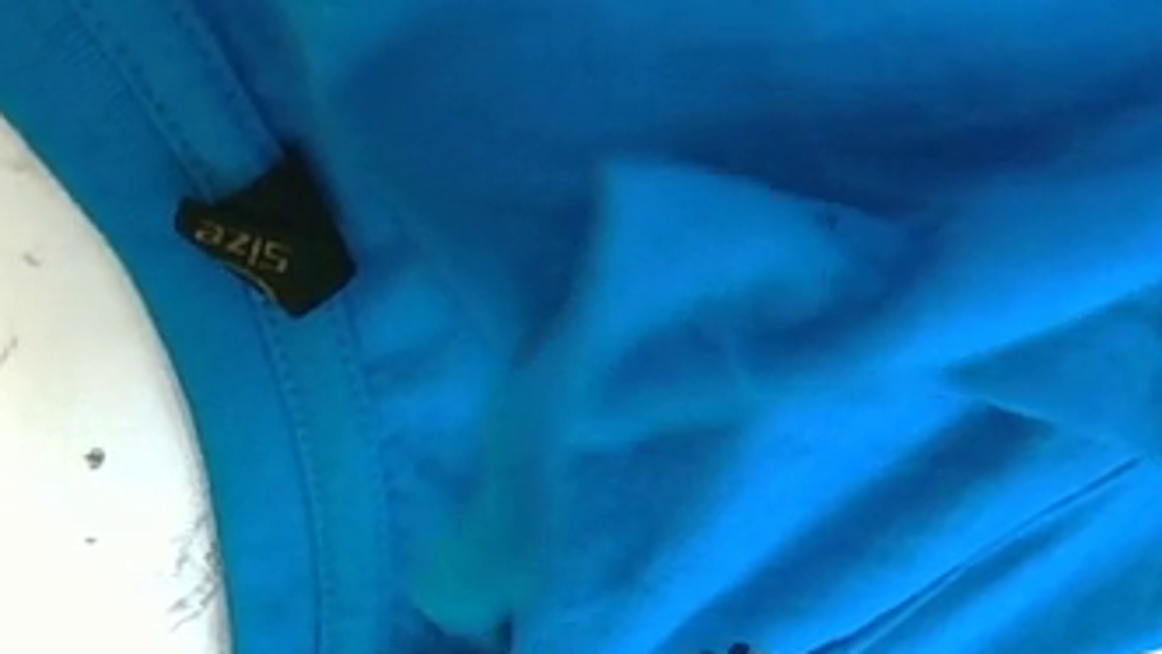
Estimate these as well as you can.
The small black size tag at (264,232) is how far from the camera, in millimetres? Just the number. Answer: 156
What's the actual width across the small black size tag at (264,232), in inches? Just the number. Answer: 0.5
